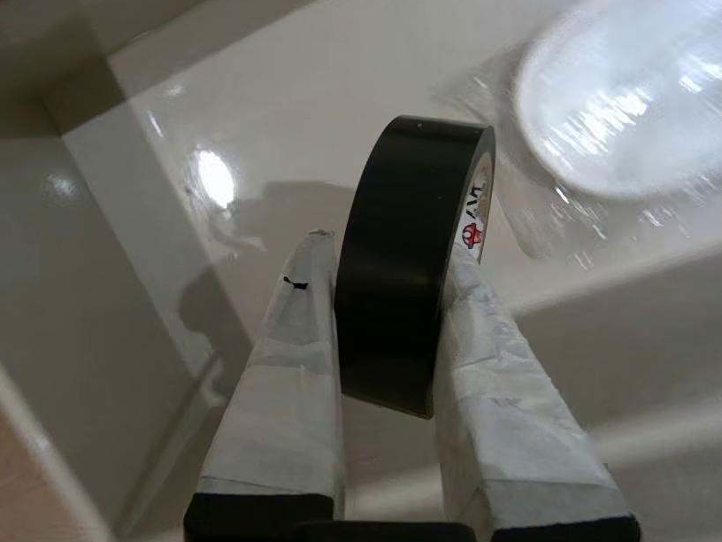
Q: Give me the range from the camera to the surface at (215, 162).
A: 41.8 centimeters
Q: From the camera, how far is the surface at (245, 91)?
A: 40.0 centimeters
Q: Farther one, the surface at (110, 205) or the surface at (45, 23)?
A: The surface at (110, 205)
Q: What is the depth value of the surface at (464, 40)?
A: 37.6 centimeters
